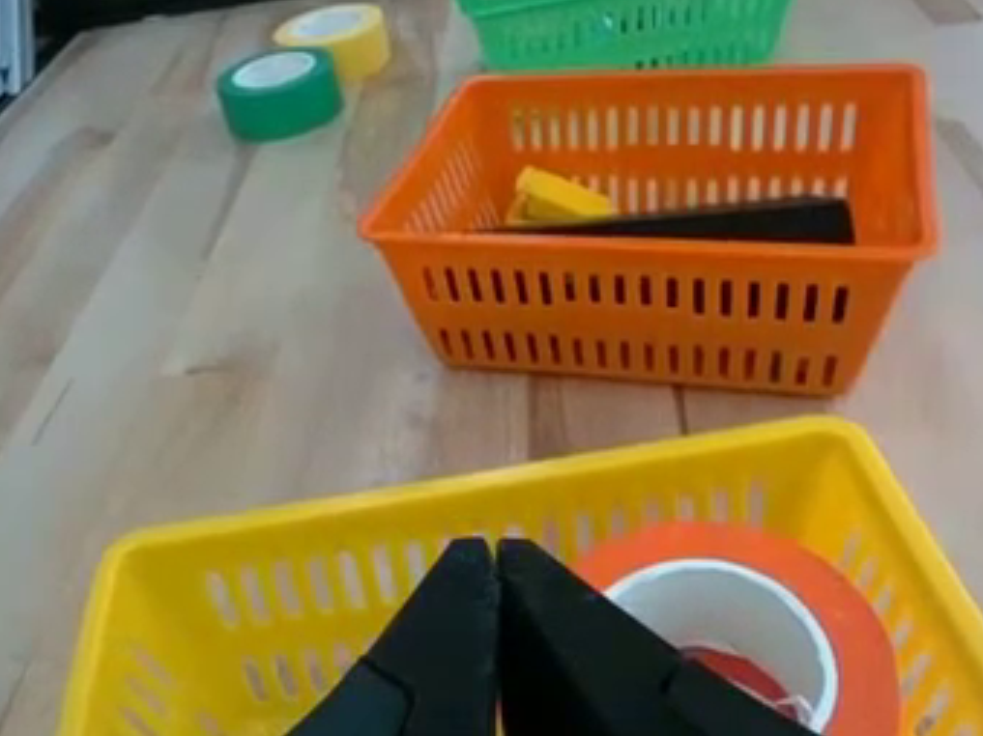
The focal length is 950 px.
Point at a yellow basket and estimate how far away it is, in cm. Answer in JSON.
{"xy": [242, 604], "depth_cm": 19.6}
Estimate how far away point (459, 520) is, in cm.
18.5
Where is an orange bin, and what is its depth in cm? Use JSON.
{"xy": [752, 317], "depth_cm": 24.9}
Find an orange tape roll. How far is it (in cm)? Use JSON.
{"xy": [732, 592], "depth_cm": 16.5}
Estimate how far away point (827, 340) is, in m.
0.248
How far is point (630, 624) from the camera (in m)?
0.084
